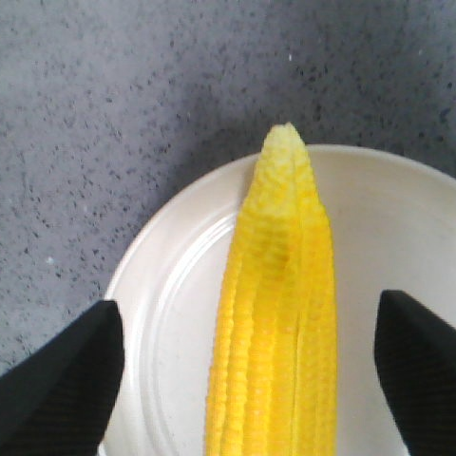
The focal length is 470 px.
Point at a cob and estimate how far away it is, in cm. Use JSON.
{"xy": [271, 399], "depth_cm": 15.9}
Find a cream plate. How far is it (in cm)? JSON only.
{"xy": [414, 232], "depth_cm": 19.0}
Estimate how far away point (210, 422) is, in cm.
17.0
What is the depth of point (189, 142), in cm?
23.4
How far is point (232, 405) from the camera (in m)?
0.162
